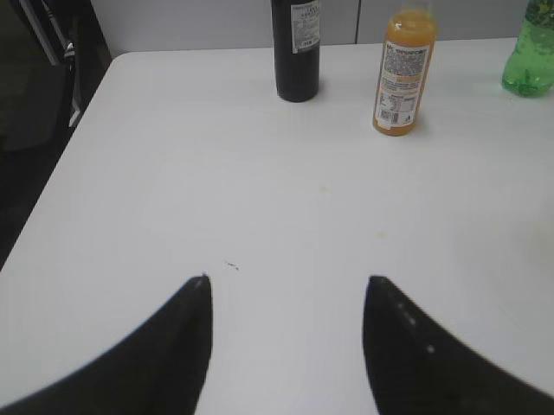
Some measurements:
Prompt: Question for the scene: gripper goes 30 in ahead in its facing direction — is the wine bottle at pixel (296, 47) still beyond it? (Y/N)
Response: N

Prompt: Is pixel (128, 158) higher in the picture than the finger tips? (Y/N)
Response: Y

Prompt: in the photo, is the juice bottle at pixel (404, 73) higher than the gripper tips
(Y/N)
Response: Y

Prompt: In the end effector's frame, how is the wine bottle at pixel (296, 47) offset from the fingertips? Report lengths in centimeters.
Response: 1.5 cm right / 5.9 cm up / 44.2 cm forward

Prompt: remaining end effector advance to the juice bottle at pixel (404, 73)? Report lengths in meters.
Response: 0.364 m

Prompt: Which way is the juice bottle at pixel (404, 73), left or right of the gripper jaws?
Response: Right

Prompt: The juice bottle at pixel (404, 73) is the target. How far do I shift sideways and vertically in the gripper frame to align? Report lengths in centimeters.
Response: 12.6 cm right / 3.6 cm up

